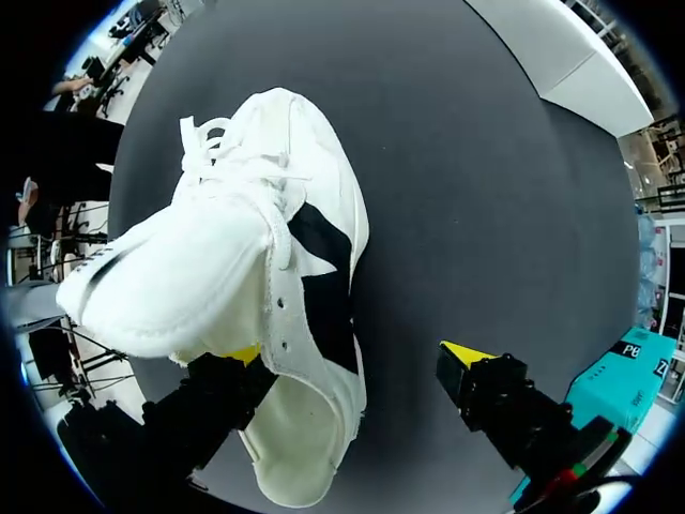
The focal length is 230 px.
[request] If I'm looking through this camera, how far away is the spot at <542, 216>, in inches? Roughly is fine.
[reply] 7 in
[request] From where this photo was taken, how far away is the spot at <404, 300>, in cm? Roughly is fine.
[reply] 18 cm
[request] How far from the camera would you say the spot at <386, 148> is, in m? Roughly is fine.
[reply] 0.18 m
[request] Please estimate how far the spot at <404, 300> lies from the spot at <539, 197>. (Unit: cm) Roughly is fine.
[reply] 19 cm
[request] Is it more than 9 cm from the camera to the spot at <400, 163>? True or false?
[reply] true
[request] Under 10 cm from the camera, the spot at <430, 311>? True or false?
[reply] false
